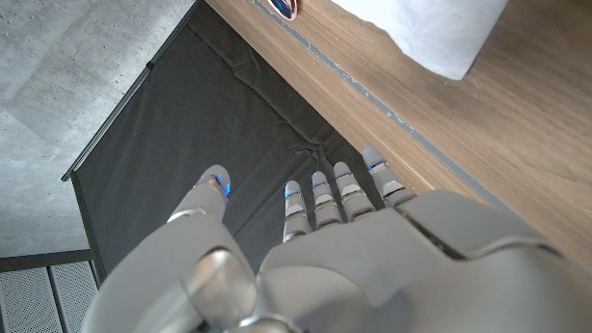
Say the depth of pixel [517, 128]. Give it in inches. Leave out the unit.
5.6
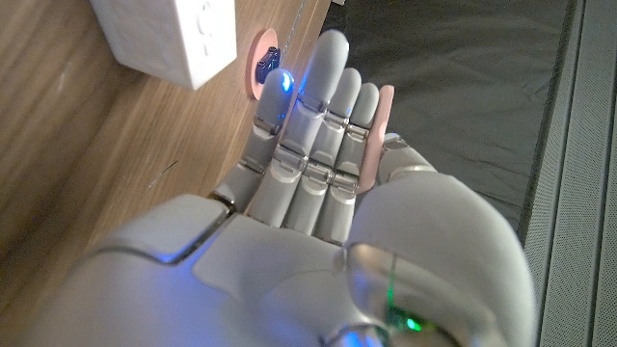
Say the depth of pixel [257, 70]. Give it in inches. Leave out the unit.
12.7
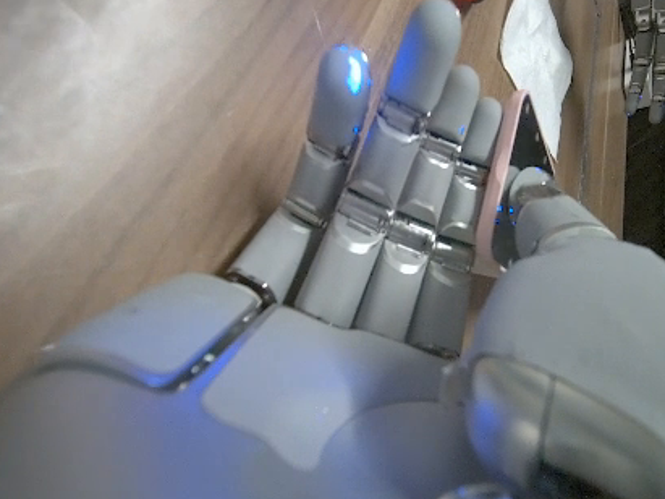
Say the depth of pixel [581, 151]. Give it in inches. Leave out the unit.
16.6
